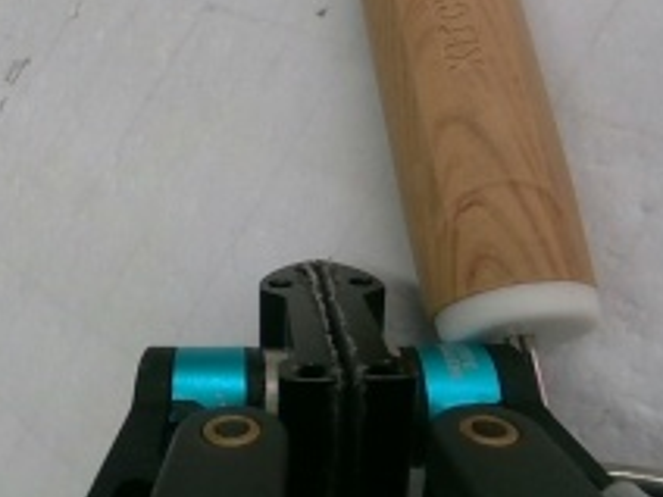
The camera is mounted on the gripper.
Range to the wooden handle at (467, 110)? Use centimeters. 9.6 centimeters
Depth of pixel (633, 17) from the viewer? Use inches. 4.4 inches
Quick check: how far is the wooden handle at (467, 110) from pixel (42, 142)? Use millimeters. 102 millimeters
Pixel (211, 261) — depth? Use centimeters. 12.4 centimeters
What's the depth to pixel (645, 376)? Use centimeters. 9.3 centimeters
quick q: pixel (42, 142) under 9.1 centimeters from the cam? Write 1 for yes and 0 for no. 0
